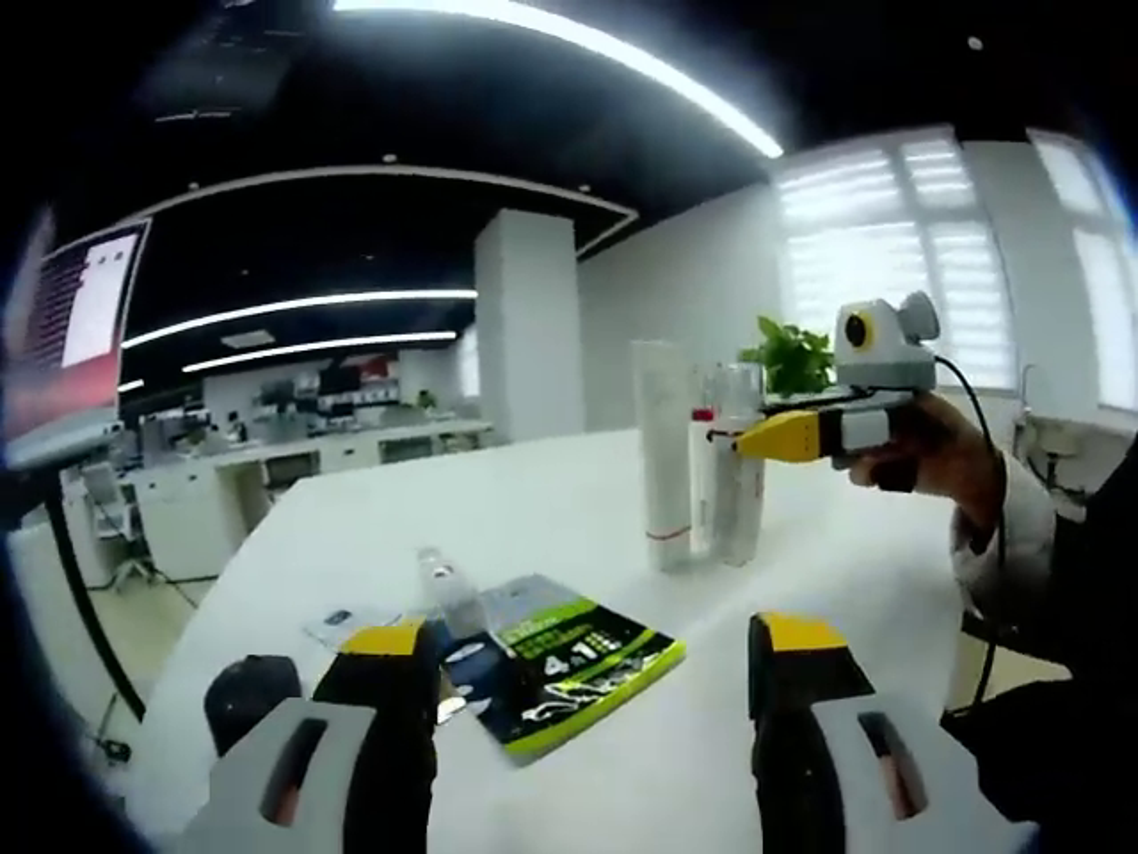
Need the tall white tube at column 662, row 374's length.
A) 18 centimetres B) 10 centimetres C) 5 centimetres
A)
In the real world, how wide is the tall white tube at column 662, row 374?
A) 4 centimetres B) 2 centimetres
A)
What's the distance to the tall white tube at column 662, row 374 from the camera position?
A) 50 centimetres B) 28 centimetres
B)
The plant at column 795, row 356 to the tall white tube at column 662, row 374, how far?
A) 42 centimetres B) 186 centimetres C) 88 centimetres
C)
